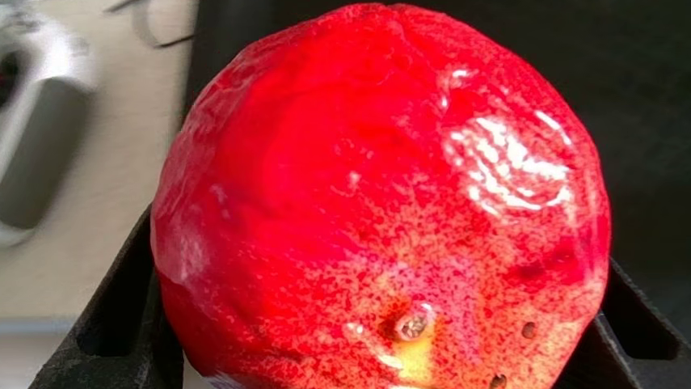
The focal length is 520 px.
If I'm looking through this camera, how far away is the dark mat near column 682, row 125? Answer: Close to 0.233 metres.
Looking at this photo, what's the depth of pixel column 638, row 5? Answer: It's 0.258 metres away.
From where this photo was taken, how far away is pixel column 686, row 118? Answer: Somewhere near 0.234 metres.
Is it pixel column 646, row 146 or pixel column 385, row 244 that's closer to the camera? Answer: It's pixel column 385, row 244.
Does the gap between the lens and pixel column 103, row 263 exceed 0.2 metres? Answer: yes
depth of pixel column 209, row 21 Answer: About 0.329 metres.
